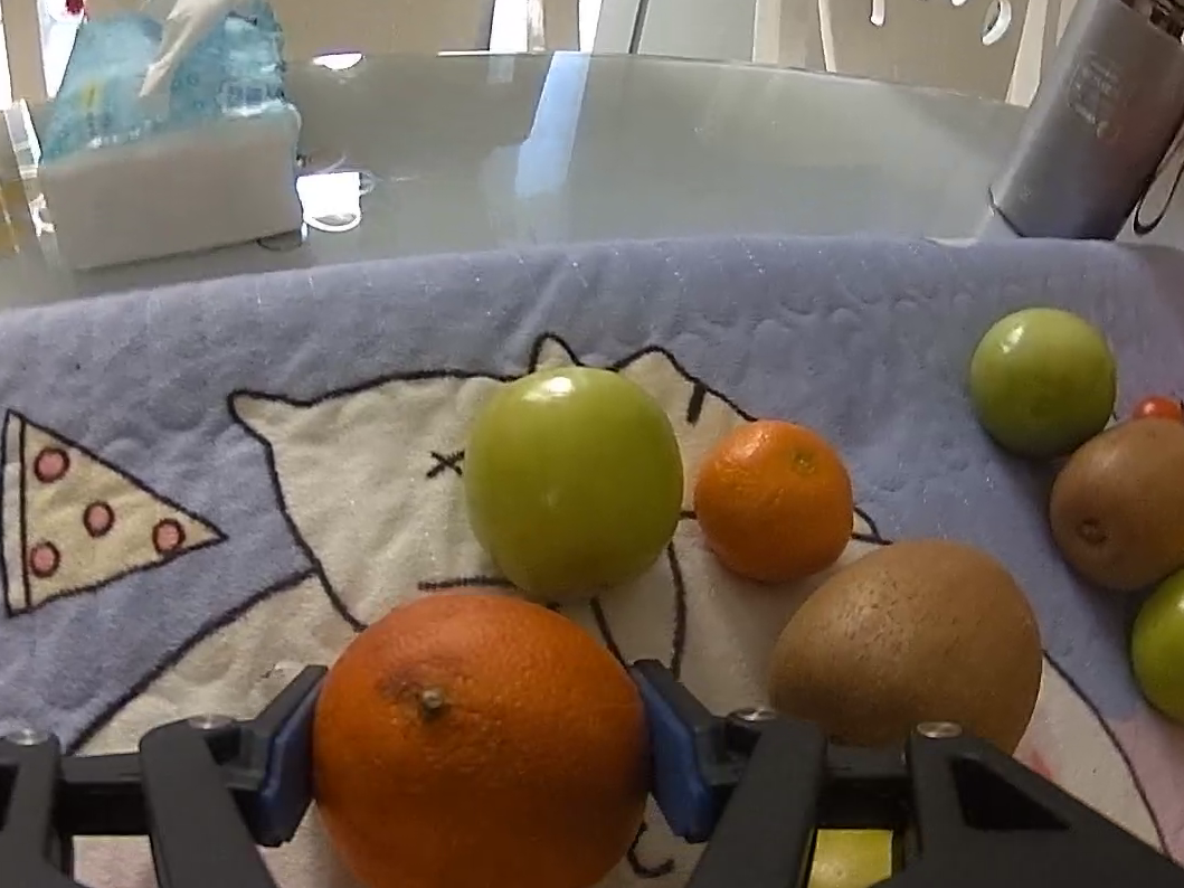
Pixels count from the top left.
Edge to edge, how wide is the green apple at <574, 462>?
1.8 inches
i need the depth for the green apple at <574, 462>
6.5 inches
